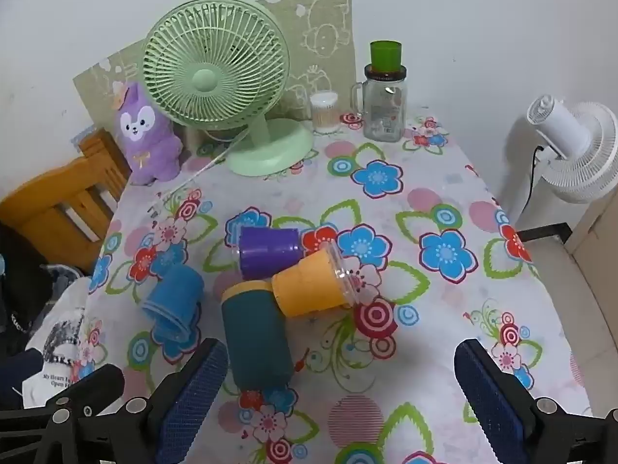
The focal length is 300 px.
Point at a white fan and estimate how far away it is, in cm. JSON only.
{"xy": [582, 150], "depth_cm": 51.3}
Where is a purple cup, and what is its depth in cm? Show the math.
Location: (270, 253)
Edge pixels: (239, 253), (303, 250)
Span in the image = √((303 − 239)² + (253 − 250)²) = 64 px
True span ≈ 7.7 cm
Distance from the camera = focal length × true span / span in the image = 300 × 7.7 / 64 = 36.1 cm
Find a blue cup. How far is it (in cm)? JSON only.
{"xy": [175, 299], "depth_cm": 31.5}
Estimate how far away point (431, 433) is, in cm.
26.4
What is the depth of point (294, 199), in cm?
46.7
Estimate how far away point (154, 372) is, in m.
0.32
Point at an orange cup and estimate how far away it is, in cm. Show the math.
Location: (311, 287)
Edge pixels: (276, 299), (345, 271)
Span in the image = √((345 − 276)² + (299 − 271)²) = 74 px
True span ≈ 8.1 cm
Distance from the camera = focal length × true span / span in the image = 300 × 8.1 / 74 = 32.8 cm
